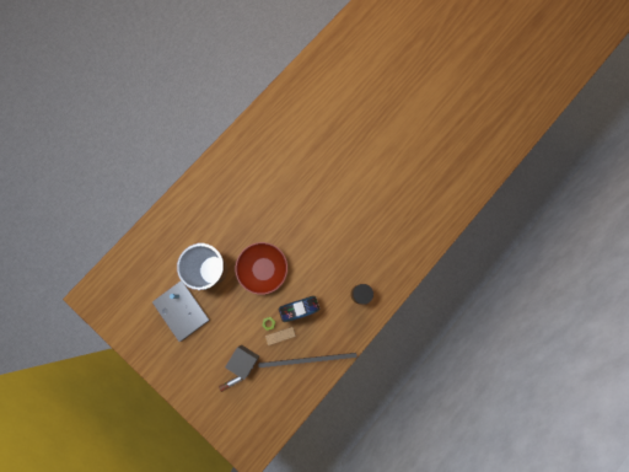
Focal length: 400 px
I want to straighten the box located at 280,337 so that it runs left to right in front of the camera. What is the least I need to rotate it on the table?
18°
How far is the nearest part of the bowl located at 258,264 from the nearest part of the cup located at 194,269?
0.8 in
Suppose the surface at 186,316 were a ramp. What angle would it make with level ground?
1°
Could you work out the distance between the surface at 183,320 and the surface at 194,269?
4.4 in
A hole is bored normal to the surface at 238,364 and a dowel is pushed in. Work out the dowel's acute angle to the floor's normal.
0°
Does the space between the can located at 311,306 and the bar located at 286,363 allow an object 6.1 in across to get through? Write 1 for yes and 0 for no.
0
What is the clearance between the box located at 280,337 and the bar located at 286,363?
1.4 in
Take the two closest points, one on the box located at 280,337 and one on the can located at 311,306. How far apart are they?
0.6 in
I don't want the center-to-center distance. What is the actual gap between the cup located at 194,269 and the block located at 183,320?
1.3 in
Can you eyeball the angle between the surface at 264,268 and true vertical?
90°
